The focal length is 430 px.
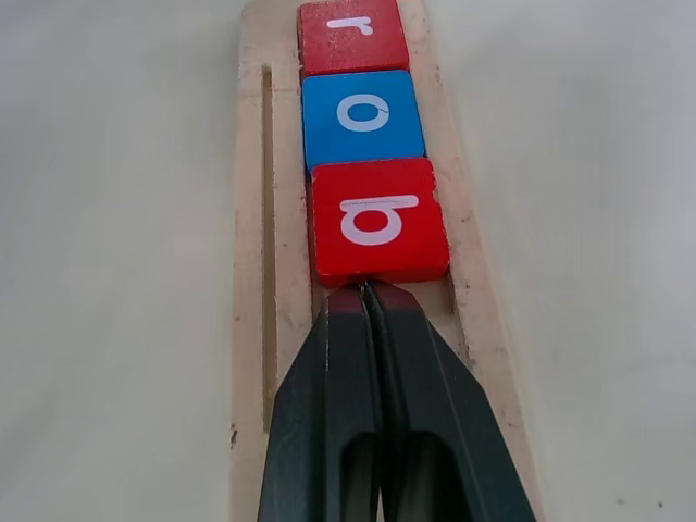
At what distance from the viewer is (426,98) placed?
126mm

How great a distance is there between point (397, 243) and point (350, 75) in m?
0.056

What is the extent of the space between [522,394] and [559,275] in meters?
0.036

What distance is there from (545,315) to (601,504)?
44mm

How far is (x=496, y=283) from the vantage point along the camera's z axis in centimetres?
11.5

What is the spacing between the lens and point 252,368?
0.098m

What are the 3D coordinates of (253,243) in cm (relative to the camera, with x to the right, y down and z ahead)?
(-2.3, -0.5, 11.0)

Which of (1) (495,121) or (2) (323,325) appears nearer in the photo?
(2) (323,325)

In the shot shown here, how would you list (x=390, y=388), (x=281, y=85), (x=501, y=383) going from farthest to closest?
(x=281, y=85), (x=501, y=383), (x=390, y=388)

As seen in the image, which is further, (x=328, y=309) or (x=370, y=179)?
(x=370, y=179)

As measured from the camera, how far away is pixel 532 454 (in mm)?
94

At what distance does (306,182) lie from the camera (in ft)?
0.382

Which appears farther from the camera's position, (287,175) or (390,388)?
(287,175)

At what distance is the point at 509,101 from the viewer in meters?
0.144

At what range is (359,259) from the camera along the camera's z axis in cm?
9.7

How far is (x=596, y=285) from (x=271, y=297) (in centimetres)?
8.8

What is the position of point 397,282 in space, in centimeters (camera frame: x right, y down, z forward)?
(1.3, 0.5, 10.1)

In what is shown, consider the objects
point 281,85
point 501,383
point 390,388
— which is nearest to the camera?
point 390,388

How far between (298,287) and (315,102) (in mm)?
54

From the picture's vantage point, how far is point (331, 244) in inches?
3.89

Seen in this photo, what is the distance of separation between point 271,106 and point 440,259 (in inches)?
2.77

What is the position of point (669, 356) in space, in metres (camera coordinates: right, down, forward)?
(0.085, 0.025, 0.111)

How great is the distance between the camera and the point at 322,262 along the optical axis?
0.097 metres
